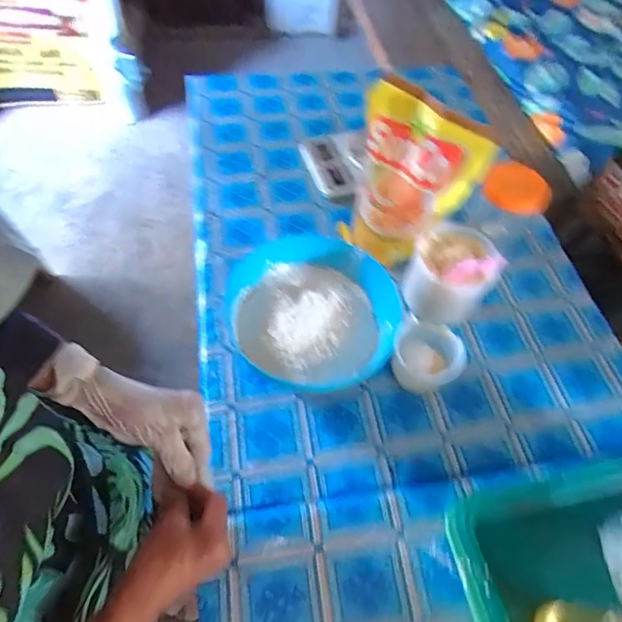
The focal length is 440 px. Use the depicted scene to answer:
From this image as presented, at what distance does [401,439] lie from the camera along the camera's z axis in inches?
25.19

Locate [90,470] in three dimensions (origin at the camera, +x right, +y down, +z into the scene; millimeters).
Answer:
(-218, 157, 431)

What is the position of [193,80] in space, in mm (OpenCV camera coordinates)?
(-273, -535, 1018)

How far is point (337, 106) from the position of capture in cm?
104.1

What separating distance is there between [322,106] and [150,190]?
1144 millimetres

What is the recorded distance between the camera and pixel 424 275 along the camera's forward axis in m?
0.697

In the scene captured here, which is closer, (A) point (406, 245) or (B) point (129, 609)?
(B) point (129, 609)

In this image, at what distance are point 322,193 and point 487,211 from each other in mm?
314

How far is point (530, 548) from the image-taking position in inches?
18.79

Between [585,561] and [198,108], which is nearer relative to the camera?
[585,561]

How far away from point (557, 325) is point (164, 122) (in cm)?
187.8

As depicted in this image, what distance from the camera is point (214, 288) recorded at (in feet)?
2.463

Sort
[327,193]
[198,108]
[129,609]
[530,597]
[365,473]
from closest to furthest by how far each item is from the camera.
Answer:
1. [129,609]
2. [530,597]
3. [365,473]
4. [327,193]
5. [198,108]

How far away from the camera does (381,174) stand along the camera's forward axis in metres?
0.683

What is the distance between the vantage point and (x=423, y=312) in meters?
0.748

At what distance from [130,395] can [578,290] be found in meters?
0.781

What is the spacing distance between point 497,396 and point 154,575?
20.76 inches

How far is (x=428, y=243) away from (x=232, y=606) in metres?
0.549

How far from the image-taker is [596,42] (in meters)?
1.548

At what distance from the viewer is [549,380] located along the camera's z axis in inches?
26.37

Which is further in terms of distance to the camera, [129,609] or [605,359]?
[605,359]

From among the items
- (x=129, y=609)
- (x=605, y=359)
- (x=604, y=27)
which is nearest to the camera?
(x=129, y=609)

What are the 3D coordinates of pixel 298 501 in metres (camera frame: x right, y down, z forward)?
(-0.016, 0.246, 0.564)
